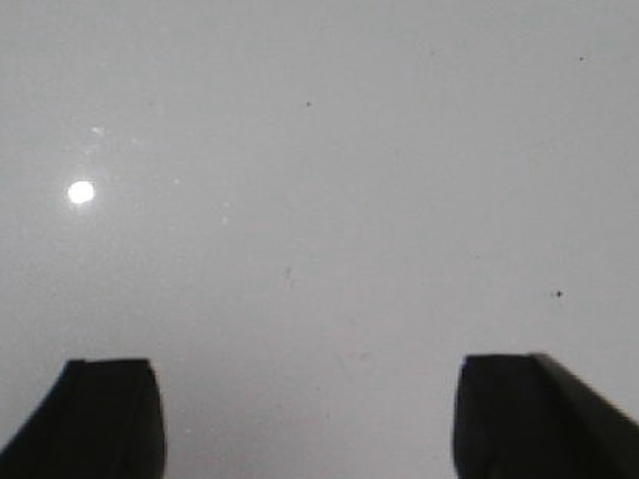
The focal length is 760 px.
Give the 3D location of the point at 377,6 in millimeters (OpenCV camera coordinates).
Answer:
(39, -158, 516)

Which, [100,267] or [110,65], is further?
[110,65]

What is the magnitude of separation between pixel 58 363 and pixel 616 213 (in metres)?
0.32

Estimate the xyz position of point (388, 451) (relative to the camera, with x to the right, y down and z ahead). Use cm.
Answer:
(3.4, 10.4, 38.4)

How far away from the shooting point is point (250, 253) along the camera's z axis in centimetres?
42.6

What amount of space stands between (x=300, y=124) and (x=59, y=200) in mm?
150

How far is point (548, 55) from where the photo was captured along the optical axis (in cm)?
50.6

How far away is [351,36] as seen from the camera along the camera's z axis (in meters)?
0.50

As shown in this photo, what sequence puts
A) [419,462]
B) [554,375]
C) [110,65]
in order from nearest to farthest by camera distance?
[554,375], [419,462], [110,65]

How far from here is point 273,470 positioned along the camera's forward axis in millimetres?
376

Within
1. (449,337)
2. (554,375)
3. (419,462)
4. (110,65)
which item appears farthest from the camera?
(110,65)

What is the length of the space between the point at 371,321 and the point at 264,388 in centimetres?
6.8

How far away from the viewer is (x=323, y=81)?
1.588 ft

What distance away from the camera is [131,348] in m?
0.40

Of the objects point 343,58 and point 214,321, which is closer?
point 214,321

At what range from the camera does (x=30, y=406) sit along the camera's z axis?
381 mm

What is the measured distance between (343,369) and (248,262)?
7.9 centimetres

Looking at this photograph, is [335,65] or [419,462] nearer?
[419,462]

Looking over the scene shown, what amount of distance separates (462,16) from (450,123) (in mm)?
90

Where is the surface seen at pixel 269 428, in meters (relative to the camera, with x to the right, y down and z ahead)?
(-0.025, 0.094, 0.384)

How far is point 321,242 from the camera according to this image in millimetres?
433

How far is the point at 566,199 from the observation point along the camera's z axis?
45.7 cm
